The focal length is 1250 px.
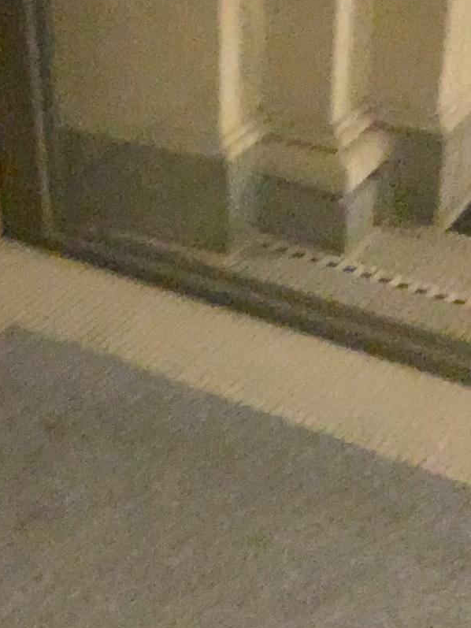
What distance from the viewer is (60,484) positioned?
216 centimetres

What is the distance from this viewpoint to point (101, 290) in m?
2.69

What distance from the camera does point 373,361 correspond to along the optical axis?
2.48 m

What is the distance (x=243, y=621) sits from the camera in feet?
6.27

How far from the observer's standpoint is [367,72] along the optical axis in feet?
9.01

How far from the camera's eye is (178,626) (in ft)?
6.23

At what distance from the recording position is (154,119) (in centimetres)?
277

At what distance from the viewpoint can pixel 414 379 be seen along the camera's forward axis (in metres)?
2.43
